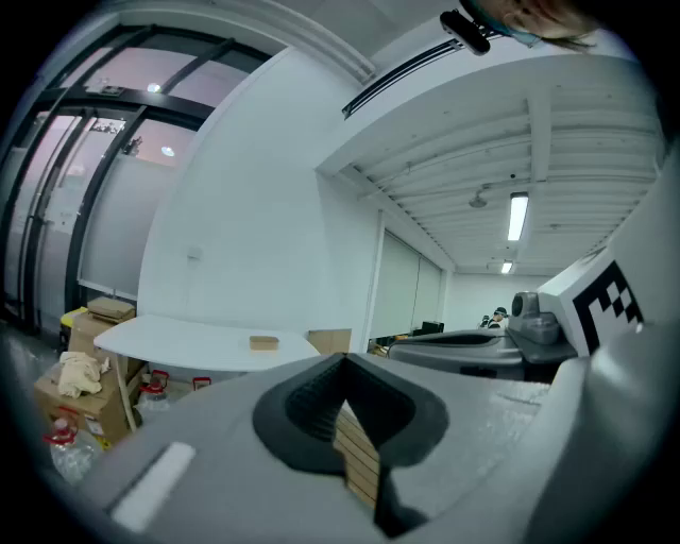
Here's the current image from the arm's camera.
Which of the small tan container near column 264, row 343 and the spot at column 330, row 177 is at the front, depth-wise?
[A] the spot at column 330, row 177
[B] the small tan container near column 264, row 343
[B] the small tan container near column 264, row 343

Q: distance between the spot at column 309, row 244 and the small tan container near column 264, row 343?
[A] 0.93 m
[B] 0.66 m
[C] 1.32 m
[D] 0.47 m
[A] 0.93 m

How far is the spot at column 230, row 163 from me, looking through this camera?
[A] 0.95 m
[B] 0.57 m
[A] 0.95 m

The spot at column 448, row 326 is how far from the camera?
[A] 3.95 m
[B] 6.52 m
[A] 3.95 m

I want the one farther from the camera, the spot at column 368, row 323 or the spot at column 309, row 244.
[A] the spot at column 309, row 244
[B] the spot at column 368, row 323
[B] the spot at column 368, row 323

the spot at column 410, row 303 further from lens than the spot at column 419, row 165
[A] No
[B] Yes
[B] Yes

